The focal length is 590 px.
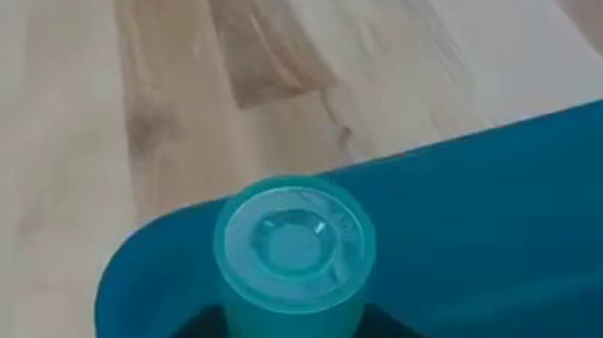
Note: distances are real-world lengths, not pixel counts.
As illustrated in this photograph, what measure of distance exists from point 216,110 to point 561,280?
0.132m

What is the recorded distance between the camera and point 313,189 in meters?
0.092

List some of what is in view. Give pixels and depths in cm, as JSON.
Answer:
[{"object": "basket", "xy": [596, 242], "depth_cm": 17.2}, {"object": "teal bottle", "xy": [289, 324], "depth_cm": 8.6}]

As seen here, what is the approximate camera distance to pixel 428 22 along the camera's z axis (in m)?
0.252

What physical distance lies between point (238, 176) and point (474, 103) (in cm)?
8.7

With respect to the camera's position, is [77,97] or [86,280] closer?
[86,280]

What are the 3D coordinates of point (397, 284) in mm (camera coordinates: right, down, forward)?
(24, 30, 154)

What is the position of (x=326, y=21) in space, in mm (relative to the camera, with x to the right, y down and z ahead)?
(9, -61, 259)

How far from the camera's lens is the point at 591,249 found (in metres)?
0.171

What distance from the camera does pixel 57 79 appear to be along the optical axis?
0.252 m

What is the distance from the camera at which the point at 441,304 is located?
16.4cm

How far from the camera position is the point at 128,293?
0.105 m

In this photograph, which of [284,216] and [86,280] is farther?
[86,280]

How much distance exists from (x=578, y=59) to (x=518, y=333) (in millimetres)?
115

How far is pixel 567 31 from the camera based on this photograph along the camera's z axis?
0.792 feet

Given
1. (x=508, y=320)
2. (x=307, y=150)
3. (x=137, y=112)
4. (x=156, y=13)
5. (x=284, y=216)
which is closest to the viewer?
(x=284, y=216)

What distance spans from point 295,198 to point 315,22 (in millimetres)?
180

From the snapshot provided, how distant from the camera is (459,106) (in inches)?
8.71
